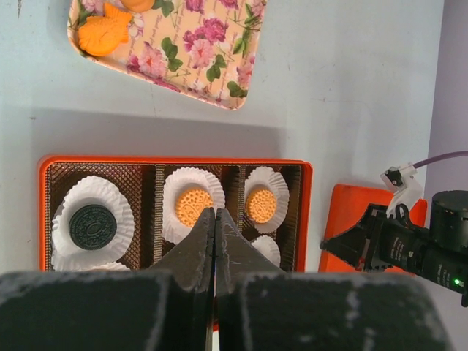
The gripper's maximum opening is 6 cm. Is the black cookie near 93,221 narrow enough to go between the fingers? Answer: Yes
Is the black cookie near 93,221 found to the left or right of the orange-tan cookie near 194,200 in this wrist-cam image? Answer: Left
